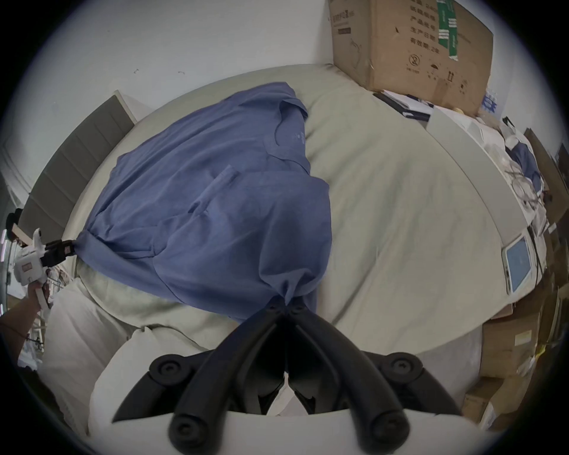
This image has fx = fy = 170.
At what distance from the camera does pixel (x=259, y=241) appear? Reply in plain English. It's about 15.6 centimetres away.
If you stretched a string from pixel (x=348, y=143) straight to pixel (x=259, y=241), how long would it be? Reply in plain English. They're about 19.3 centimetres apart.
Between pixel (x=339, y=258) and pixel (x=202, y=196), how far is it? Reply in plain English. roughly 17.4 centimetres
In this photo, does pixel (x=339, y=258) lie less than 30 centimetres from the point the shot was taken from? yes
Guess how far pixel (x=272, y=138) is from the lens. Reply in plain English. It's roughly 23.6 centimetres from the lens.
